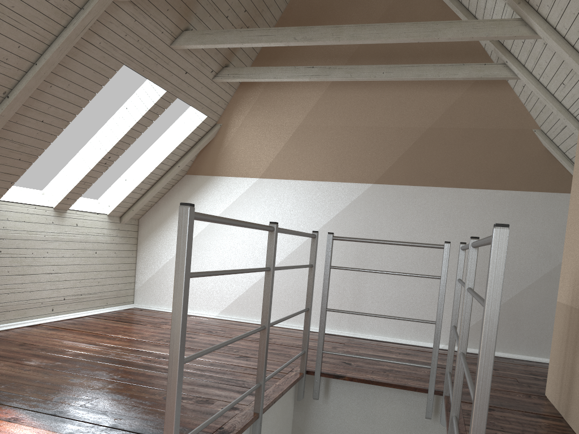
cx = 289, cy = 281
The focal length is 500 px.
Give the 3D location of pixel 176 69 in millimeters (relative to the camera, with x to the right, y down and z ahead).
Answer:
(-739, -1391, 3256)

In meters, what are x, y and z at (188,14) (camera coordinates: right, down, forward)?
(-0.59, -1.56, 2.91)

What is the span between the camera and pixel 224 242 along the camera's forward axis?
14.9 ft

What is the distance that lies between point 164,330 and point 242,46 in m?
2.09

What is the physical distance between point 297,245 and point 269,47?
158cm

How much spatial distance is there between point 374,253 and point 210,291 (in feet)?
5.05

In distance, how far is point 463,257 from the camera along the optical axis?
261 centimetres

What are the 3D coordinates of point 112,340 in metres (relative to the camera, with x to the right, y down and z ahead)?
(-1.18, 0.39, 3.31)

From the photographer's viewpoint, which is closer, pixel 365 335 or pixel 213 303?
pixel 365 335

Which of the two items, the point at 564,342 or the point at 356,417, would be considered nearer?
the point at 564,342

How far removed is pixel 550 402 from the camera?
107 inches

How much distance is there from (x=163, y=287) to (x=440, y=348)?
8.41ft

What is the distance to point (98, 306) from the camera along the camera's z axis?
14.2 ft

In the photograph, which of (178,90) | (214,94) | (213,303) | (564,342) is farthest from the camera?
(213,303)

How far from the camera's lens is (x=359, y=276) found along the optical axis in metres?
4.20

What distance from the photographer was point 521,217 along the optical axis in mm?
3833

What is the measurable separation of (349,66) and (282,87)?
2.20 feet

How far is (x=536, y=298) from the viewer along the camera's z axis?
3831 mm

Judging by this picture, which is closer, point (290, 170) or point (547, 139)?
point (547, 139)

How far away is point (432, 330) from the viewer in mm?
4059

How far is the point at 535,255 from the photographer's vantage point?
3819mm

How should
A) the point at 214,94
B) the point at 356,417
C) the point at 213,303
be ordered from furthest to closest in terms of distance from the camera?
the point at 213,303 > the point at 214,94 > the point at 356,417

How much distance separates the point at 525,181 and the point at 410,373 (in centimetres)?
182
